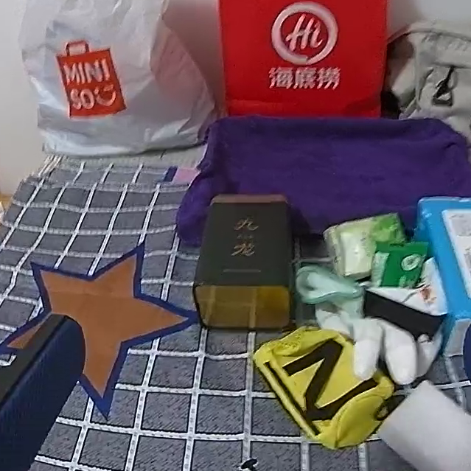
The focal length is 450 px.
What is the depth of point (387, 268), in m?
0.410
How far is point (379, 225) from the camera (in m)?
0.437
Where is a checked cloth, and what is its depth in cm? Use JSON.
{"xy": [165, 423], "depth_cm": 30.4}
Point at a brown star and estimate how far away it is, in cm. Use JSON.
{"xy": [106, 320], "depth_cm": 38.4}
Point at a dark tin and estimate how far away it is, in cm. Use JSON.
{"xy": [244, 264], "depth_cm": 36.3}
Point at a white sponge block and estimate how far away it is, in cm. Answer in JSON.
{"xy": [438, 438], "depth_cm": 26.6}
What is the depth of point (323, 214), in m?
0.462
